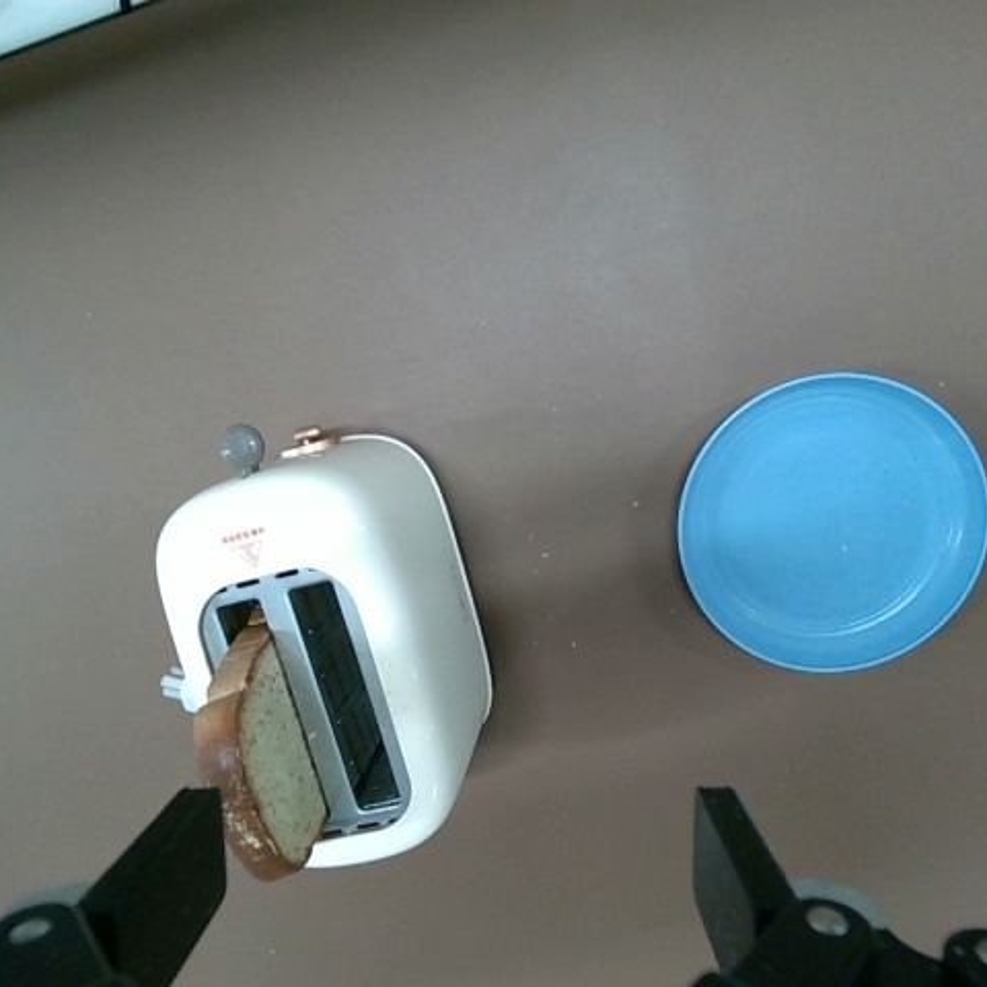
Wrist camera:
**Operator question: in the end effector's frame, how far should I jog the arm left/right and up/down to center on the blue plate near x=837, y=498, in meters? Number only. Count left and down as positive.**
[-0.227, -0.033]

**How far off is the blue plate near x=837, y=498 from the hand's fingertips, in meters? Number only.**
0.436

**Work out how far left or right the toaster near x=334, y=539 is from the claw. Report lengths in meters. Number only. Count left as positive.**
+0.081

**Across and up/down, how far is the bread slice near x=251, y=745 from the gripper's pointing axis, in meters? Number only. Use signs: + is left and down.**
[+0.111, +0.068]

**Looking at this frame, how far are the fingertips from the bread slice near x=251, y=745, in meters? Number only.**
0.236

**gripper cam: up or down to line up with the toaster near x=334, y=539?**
up

